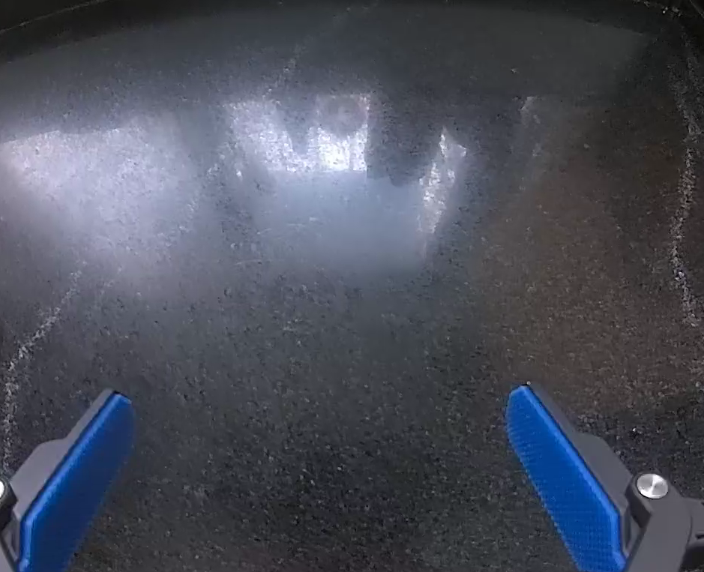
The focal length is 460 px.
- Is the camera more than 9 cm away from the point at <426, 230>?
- yes
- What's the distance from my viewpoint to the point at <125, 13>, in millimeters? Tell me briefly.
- Seen from the camera, the point at <125, 13> lies at a depth of 269 mm.
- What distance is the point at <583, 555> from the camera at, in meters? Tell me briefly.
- From the viewpoint of this photo, the point at <583, 555> is 0.070 m away.
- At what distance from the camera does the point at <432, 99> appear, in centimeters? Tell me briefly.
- In this image, the depth of the point at <432, 99> is roughly 24.1 cm.
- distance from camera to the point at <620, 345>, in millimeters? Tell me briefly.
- The camera sees the point at <620, 345> at a depth of 194 mm.
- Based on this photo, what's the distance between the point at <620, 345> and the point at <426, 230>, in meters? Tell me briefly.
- The distance separating the point at <620, 345> and the point at <426, 230> is roughly 0.110 m.
